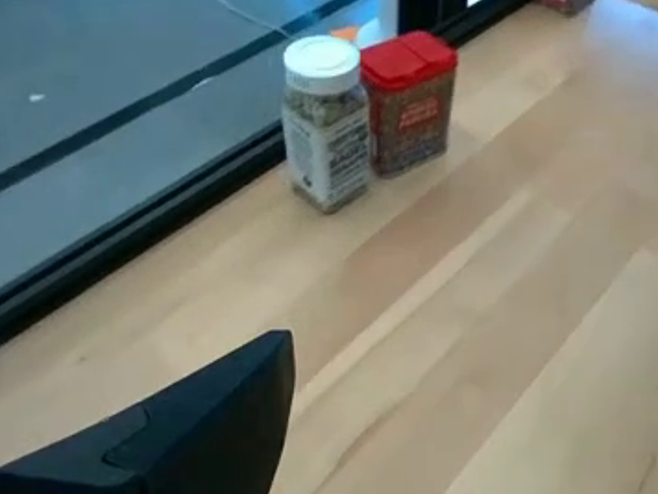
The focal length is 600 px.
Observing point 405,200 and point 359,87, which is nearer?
point 359,87

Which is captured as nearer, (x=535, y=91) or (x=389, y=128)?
(x=389, y=128)

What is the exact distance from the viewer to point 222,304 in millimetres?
375

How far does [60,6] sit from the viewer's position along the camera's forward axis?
2.38 meters

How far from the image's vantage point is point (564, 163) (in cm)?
44.1

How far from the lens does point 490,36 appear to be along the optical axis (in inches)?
22.13

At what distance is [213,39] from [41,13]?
0.66 metres

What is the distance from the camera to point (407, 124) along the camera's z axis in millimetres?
414

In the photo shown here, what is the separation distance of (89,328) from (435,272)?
20.9 cm

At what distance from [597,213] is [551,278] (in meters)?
0.07

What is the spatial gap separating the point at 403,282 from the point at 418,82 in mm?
132

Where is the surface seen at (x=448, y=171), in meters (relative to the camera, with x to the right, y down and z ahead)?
(0.090, -0.057, 0.442)

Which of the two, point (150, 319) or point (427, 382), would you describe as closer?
point (427, 382)

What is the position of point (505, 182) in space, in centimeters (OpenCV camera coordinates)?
(13.1, -4.8, 43.1)

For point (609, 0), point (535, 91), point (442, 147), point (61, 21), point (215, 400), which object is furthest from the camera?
point (61, 21)

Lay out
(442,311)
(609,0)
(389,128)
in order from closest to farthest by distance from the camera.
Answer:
1. (442,311)
2. (389,128)
3. (609,0)

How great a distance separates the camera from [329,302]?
37.1 cm

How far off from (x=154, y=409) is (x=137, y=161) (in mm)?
1808

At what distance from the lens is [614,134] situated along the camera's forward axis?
1.515ft

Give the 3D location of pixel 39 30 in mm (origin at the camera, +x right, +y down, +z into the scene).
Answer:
(-1011, -765, 2279)

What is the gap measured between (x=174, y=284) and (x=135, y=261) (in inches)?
1.32

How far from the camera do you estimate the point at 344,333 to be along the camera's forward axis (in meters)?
0.35

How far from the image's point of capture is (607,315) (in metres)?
0.35
